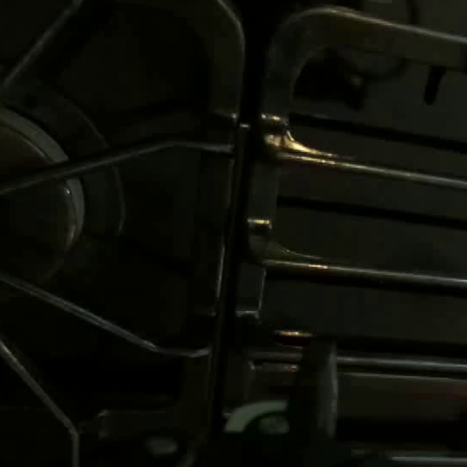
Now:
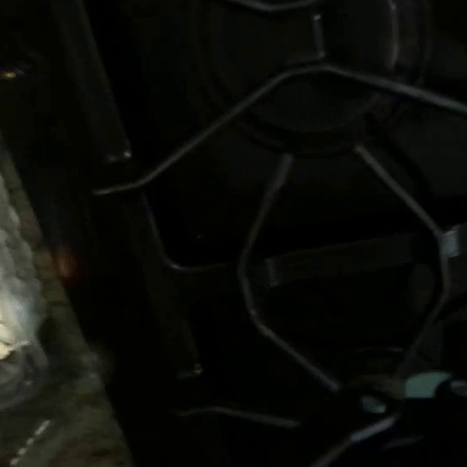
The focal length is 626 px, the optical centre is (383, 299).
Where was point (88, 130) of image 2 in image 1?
out of view
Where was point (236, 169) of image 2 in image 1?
out of view
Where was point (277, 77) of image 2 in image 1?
out of view
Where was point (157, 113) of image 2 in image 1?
out of view
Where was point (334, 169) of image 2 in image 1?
out of view
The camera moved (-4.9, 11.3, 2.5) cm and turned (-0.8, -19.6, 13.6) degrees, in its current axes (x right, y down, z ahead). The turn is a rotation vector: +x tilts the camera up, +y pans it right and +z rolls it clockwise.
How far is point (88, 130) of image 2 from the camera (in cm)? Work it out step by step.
In image 1: out of view, so can't triangulate
Depth ≈ 31.3 cm
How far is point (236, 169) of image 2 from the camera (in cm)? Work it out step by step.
In image 1: out of view, so can't triangulate
Depth ≈ 32.9 cm
